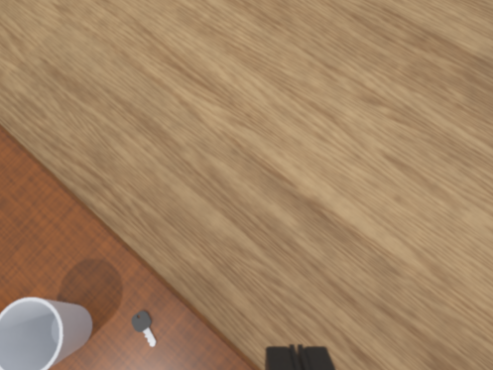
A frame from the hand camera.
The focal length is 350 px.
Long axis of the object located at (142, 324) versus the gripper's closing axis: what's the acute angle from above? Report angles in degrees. Around 58°.
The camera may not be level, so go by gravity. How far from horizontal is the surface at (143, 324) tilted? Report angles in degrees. Around 1°.
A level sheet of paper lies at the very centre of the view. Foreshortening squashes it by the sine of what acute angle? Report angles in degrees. Around 74°.
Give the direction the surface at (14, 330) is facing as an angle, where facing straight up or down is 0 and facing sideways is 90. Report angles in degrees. Around 82°.
